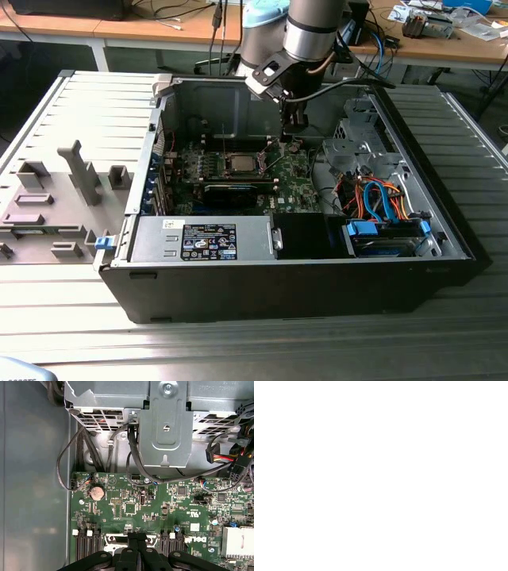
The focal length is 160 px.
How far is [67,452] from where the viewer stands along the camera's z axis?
8.50 inches

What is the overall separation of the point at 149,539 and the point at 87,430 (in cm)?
18.5

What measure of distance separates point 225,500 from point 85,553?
0.725 ft

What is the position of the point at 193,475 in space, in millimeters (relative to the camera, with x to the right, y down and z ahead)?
(92, -3, 218)

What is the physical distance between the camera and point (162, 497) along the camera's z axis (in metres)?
0.230

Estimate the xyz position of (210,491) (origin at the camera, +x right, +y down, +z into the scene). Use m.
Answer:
(0.122, 0.020, 0.227)

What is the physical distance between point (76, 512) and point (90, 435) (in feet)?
0.396

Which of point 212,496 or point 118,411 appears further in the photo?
point 212,496

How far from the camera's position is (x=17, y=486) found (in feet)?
0.415

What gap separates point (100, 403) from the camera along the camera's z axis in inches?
5.80

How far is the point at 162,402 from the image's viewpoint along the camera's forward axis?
14.3 cm

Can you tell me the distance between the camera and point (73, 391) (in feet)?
0.323

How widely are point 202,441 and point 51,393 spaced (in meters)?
0.212

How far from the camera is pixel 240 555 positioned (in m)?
0.222

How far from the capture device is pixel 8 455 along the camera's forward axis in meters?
0.116

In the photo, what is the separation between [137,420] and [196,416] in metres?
0.060

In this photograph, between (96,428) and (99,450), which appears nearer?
(96,428)

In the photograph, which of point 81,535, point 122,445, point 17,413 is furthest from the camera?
point 122,445

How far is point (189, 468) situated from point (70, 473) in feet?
0.588

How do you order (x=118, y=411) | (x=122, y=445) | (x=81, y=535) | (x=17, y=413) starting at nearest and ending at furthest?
(x=17, y=413), (x=118, y=411), (x=81, y=535), (x=122, y=445)

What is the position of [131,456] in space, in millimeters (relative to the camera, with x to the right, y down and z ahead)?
(6, -33, 242)

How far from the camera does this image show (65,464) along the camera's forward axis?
0.213m

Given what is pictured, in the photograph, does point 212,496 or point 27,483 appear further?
point 212,496
